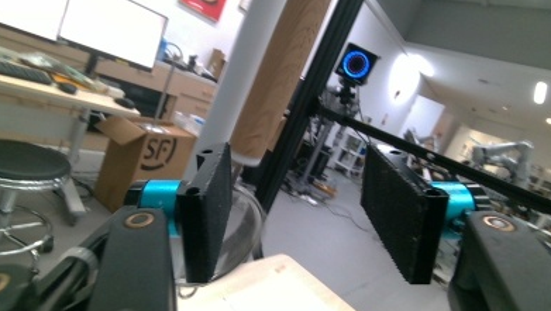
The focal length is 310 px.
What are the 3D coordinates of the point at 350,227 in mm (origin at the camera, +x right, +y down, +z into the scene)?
(803, 774, 3312)

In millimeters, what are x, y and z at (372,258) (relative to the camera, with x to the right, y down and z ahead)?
(868, 920, 2746)

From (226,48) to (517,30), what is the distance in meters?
4.440

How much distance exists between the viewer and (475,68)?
5.051m

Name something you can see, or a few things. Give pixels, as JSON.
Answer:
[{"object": "brown wooden tube", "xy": [281, 71]}, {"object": "clear ring", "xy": [243, 230]}]

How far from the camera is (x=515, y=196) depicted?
89.8cm

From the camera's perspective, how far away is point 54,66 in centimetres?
139.0

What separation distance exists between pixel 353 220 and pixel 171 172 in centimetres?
247.4

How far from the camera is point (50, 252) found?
3.948 feet

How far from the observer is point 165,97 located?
244.9 cm

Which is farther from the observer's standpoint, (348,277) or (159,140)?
(348,277)

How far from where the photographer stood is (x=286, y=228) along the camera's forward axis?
2.578m

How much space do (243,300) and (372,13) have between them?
5.054 metres

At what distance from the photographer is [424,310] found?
2237 mm

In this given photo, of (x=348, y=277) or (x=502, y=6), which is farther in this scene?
(x=502, y=6)

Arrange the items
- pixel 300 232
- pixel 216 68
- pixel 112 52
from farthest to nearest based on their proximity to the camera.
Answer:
pixel 216 68
pixel 300 232
pixel 112 52

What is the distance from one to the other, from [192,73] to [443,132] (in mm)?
4463

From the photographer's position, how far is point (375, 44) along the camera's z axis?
502.5 centimetres
